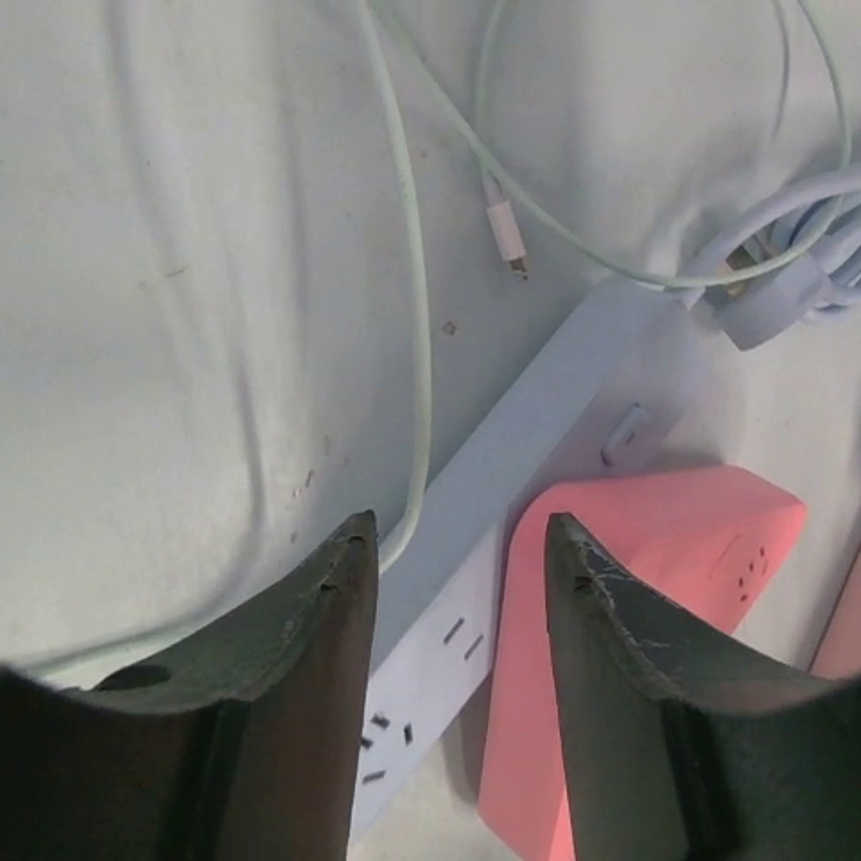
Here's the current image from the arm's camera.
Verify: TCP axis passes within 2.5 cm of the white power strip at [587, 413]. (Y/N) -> N
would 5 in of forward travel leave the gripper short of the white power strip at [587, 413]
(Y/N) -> N
